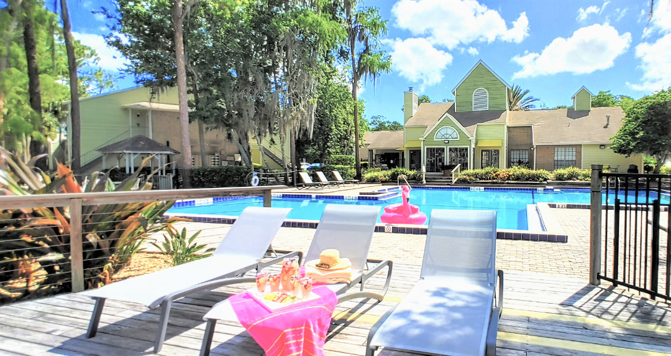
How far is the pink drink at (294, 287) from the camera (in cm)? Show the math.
Opposite edges: (293, 275), (293, 295)
Real span ≈ 13.2 cm
Apparent span = 295 − 275 = 20 px
Focal length ≈ 390 px
Depth = focal length × real span / apparent span = 390 × 13.2 / 20 = 257.4 cm
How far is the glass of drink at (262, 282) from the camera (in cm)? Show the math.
Opposite edges: (263, 272), (259, 292)
Real span ≈ 13.6 cm
Apparent span = √((263 − 259)² + (292 − 272)²) = 20 px
Depth = focal length × real span / apparent span = 390 × 13.6 / 20 = 265.2 cm
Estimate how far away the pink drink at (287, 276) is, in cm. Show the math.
Opposite edges: (292, 257), (285, 292)
Real span ≈ 23.7 cm
Apparent span = √((292 − 285)² + (292 − 257)²) = 36 px
Depth = focal length × real span / apparent span = 390 × 23.7 / 36 = 256.8 cm
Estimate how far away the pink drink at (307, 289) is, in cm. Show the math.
Opposite edges: (306, 277), (306, 297)
Real span ≈ 13.6 cm
Apparent span = 297 − 277 = 20 px
Depth = focal length × real span / apparent span = 390 × 13.6 / 20 = 265.2 cm
